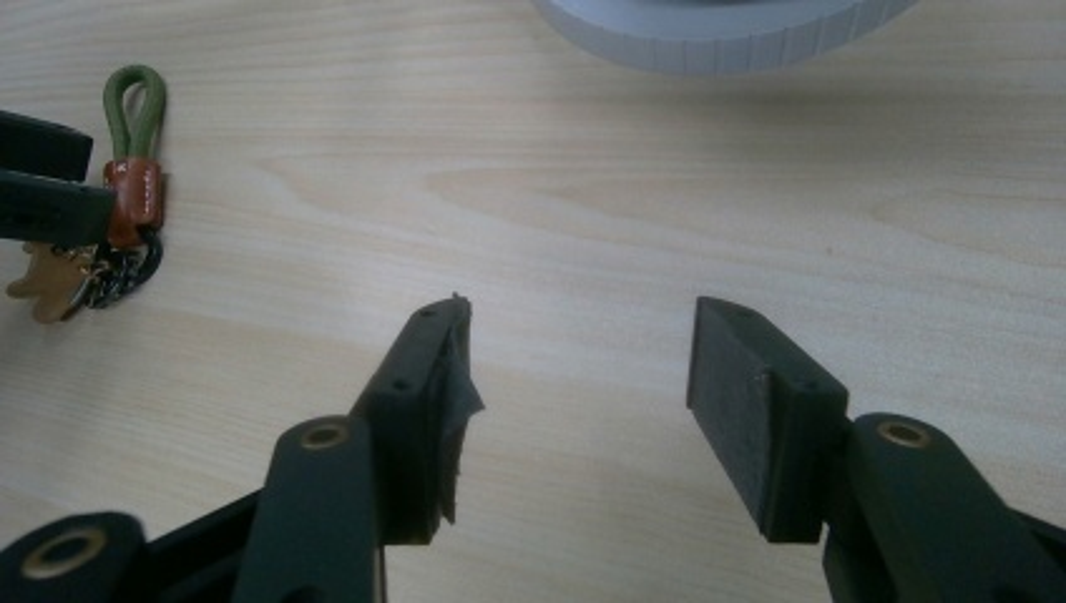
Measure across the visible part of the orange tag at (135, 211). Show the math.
Actual size ≈ 3.9 cm
Endpoints: (131, 158), (138, 244)
Size in pixels = √((138 − 131)² + (244 − 158)²) = 86 px
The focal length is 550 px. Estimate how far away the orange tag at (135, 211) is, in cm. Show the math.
Depth = focal length × actual size ÷ size in pixels = 550 × 3.9 ÷ 86 = 24.9 cm
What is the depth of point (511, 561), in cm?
16.1
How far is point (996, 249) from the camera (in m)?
0.139
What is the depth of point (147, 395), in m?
0.228
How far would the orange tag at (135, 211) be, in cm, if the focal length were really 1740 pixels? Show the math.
Depth = focal length × actual size ÷ size in pixels = 1740 × 3.9 ÷ 86 = 78.9 cm
